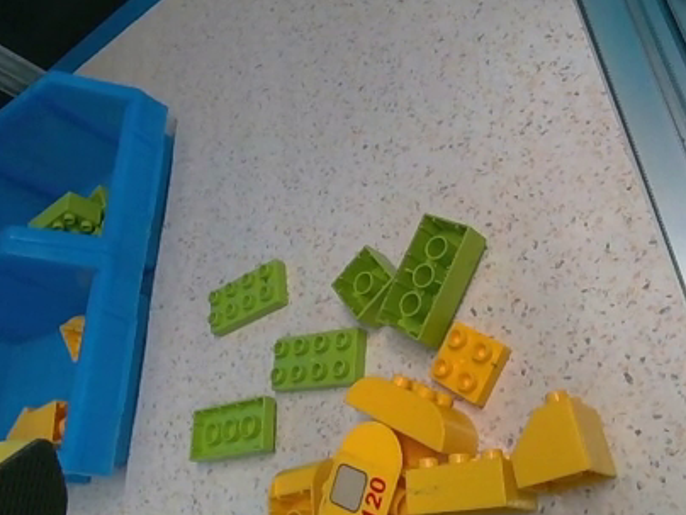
After swapping the lime-green lego at <330, 357> with the orange lego at <469, 361>, is the orange lego at <469, 361> on the left or right side of the lime-green lego at <330, 357>, as seen by the camera?
left
Which side of the long green brick at <255, 296> is the midpoint between the long green brick at <255, 296> and the orange lego at <469, 361>, left or right?
right
